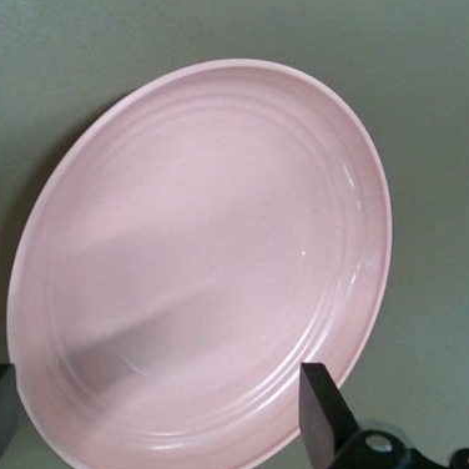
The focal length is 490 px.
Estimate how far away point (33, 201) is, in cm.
19.2
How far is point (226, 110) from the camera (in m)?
0.215
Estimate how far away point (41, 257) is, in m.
0.177
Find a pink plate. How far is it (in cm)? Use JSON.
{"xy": [203, 253], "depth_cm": 23.1}
